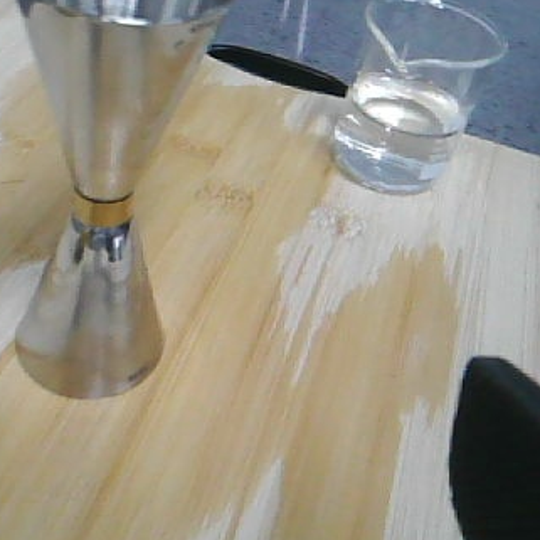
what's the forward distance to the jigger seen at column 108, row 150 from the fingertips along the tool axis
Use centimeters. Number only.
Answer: 7.2
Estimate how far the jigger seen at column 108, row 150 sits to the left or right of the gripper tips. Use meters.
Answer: left by 0.022
